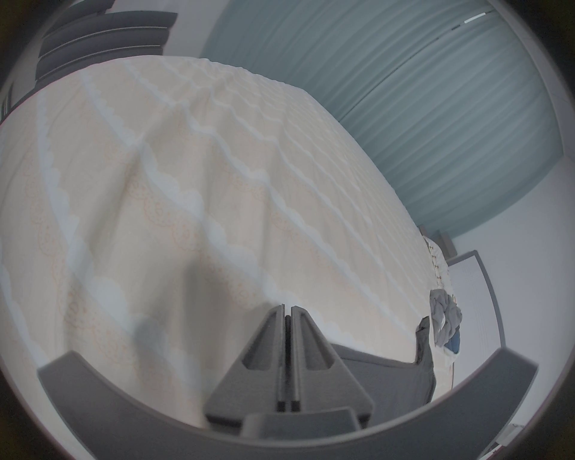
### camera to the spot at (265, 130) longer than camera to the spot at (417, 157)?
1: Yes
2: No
2

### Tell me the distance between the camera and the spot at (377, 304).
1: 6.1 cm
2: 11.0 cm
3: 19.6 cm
3

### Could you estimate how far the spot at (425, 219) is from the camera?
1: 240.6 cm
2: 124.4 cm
2

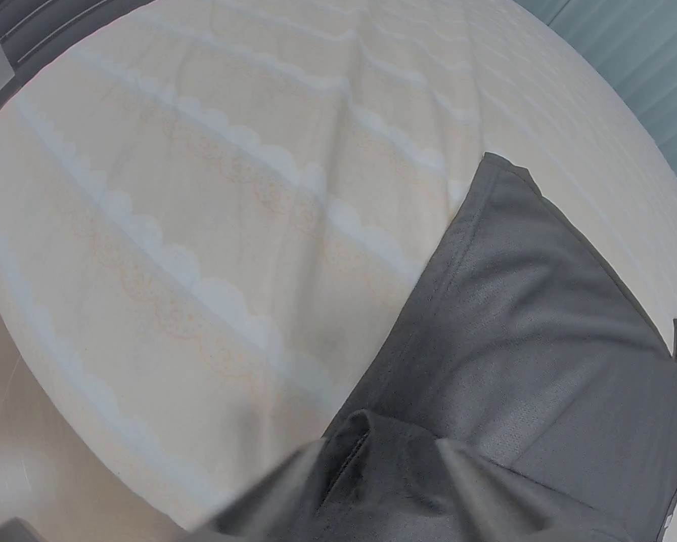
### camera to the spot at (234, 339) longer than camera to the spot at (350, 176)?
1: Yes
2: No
2

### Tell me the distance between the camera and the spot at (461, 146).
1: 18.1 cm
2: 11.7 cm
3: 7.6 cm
1

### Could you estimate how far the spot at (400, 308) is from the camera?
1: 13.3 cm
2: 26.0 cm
1

